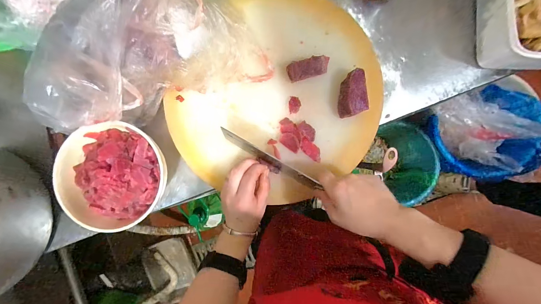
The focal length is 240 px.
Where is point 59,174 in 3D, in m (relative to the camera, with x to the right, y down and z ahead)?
(-0.316, 0.034, 0.361)

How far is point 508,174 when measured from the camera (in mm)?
799

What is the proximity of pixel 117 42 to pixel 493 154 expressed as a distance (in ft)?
3.651

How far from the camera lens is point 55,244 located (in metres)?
0.443

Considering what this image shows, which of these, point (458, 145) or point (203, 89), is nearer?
point (203, 89)

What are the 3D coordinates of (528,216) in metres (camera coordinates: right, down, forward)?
(0.982, 0.247, 0.913)

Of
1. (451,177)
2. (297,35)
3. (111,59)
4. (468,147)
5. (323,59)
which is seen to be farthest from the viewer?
(451,177)

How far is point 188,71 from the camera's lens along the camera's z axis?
36.0 cm

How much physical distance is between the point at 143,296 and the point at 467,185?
5.234ft

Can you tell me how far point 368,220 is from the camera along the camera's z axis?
28.3 cm

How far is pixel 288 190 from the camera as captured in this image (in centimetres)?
40.5

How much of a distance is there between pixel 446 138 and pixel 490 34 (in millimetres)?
560

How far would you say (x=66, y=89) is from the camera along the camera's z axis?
285mm

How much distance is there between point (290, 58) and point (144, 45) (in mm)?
216

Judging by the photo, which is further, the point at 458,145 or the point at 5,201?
the point at 458,145

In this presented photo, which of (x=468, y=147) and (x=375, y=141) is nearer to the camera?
(x=468, y=147)

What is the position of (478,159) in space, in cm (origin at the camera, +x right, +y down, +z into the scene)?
(74.3, 2.7, 85.9)

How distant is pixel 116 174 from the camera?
1.118 feet

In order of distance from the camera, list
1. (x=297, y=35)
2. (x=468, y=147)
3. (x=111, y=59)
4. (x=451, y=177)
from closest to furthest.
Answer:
(x=111, y=59) < (x=297, y=35) < (x=468, y=147) < (x=451, y=177)

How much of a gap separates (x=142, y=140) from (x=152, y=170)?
0.158 feet

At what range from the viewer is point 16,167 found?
15.73 inches

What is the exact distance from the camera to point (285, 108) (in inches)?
15.91

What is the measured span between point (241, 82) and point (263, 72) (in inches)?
1.56
